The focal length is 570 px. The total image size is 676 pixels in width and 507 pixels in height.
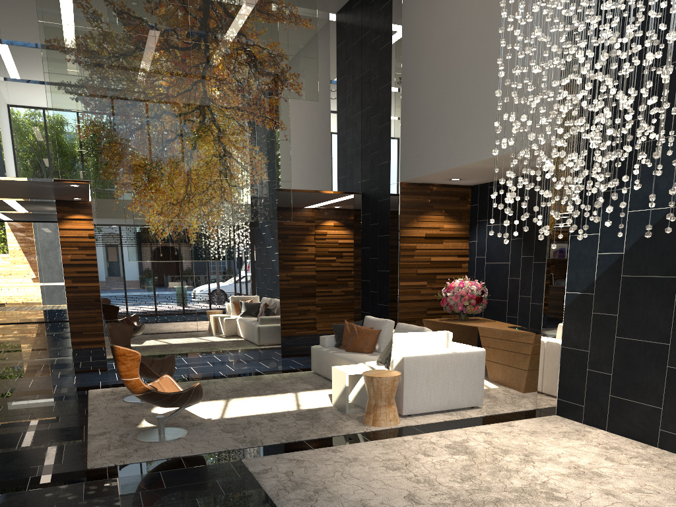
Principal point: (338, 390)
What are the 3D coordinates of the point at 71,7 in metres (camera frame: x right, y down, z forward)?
(-3.26, -4.68, 6.96)

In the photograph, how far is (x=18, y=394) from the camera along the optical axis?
731 cm

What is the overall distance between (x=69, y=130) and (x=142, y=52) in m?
1.39

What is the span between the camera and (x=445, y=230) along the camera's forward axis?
9090mm

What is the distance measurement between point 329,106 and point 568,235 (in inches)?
212

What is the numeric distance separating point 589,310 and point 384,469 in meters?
2.70

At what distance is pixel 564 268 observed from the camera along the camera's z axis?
19.0 feet

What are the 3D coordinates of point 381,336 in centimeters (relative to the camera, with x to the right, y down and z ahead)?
(59, -72, 762)

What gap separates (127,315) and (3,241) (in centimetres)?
958

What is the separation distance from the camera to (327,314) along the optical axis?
1320 cm

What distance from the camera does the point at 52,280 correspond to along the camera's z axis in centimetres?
1633

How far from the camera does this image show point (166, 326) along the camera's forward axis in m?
9.03

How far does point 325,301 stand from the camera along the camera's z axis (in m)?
13.1

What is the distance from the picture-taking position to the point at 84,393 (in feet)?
24.1

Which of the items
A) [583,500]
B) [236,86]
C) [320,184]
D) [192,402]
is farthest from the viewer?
[320,184]

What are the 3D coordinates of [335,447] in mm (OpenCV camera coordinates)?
(-21, 509, 5080)

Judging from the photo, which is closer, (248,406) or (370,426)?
(370,426)

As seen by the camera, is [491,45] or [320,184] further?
[320,184]

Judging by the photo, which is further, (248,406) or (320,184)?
(320,184)

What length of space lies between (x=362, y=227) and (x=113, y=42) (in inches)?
179

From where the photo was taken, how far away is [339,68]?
929 cm

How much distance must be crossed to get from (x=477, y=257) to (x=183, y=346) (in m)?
4.95

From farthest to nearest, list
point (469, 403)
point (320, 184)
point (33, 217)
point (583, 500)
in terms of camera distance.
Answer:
point (33, 217), point (320, 184), point (469, 403), point (583, 500)
